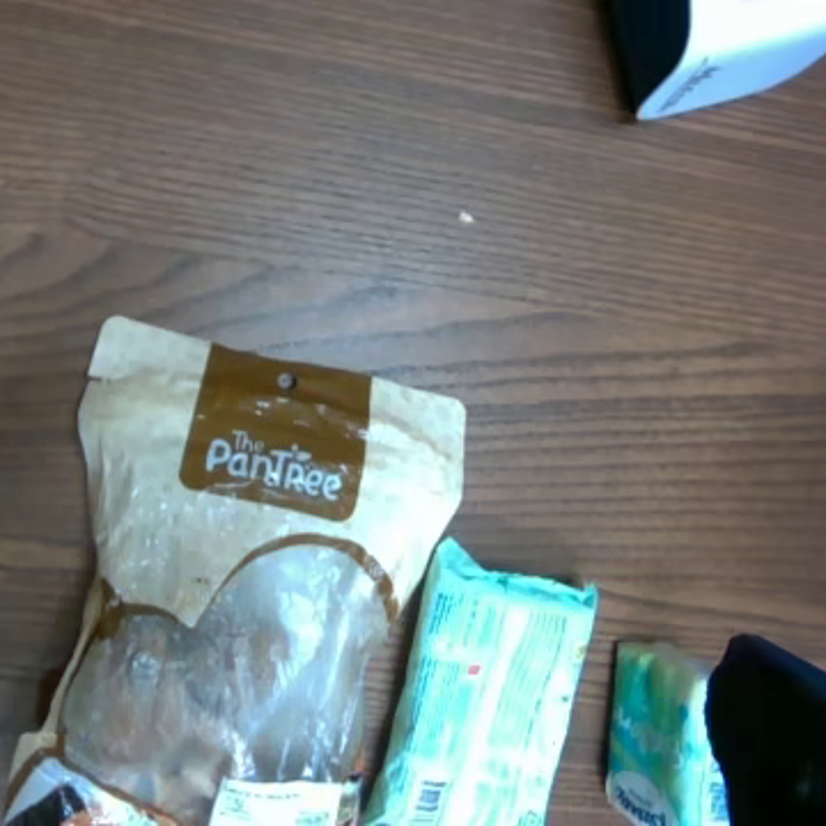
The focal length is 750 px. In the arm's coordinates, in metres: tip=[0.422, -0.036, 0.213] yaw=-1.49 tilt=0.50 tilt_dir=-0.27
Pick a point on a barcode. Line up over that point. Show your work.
Barcode: at (432, 790)
Going straight down, the gripper lands at: (219, 509)
Offset right in the picture ≈ 0.088 m
Offset up in the picture ≈ -0.117 m
Picture right, in the arm's axes = (cos(yaw), sin(yaw)) = (cos(-1.49), sin(-1.49)) = (0.081, -0.997)
Picture up, in the arm's axes = (-sin(yaw), cos(yaw)) = (0.997, 0.081)
Move = offset right × picture right + offset up × picture up = 0.088 × (0.081, -0.997) + (-0.117) × (0.997, 0.081) = (-0.110, -0.097) m
Goal = tip + move = (0.422, -0.036) + (-0.110, -0.097) = (0.312, -0.133) m
Distance to move = √((-0.110)² + (-0.097)²) = 0.147 m
Lined up already (within 0.02 m)? 0.147 ≥ 0.02, so no
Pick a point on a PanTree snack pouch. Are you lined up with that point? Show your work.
PanTree snack pouch: at (278, 466)
Going straight down, the gripper lands at: (219, 509)
Offset right in the picture ≈ 0.022 m
Offset up in the picture ≈ 0.015 m
Picture right, in the arm's axes = (cos(yaw), sin(yaw)) = (cos(-1.49), sin(-1.49)) = (0.081, -0.997)
Picture up, in the arm's axes = (-sin(yaw), cos(yaw)) = (0.997, 0.081)
Move = offset right × picture right + offset up × picture up = 0.022 × (0.081, -0.997) + 0.015 × (0.997, 0.081) = (0.017, -0.021) m
Goal = tip + move = (0.422, -0.036) + (0.017, -0.021) = (0.439, -0.057) m
Distance to move = √(0.017² + (-0.021)²) = 0.027 m
Lined up (within 0.02 m)? 0.027 ≥ 0.02, so no
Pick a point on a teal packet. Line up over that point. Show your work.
Teal packet: at (482, 714)
Going straight down, the gripper lands at: (219, 509)
Offset right in the picture ≈ 0.109 m
Offset up in the picture ≈ -0.088 m
Picture right, in the arm's axes = (cos(yaw), sin(yaw)) = (cos(-1.49), sin(-1.49)) = (0.081, -0.997)
Picture up, in the arm's axes = (-sin(yaw), cos(yaw)) = (0.997, 0.081)
Move = offset right × picture right + offset up × picture up = 0.109 × (0.081, -0.997) + (-0.088) × (0.997, 0.081) = (-0.079, -0.116) m
Goal = tip + move = (0.422, -0.036) + (-0.079, -0.116) = (0.343, -0.152) m
Distance to move = √((-0.079)² + (-0.116)²) = 0.140 m
Lined up already (within 0.02 m)? 0.140 ≥ 0.02, so no
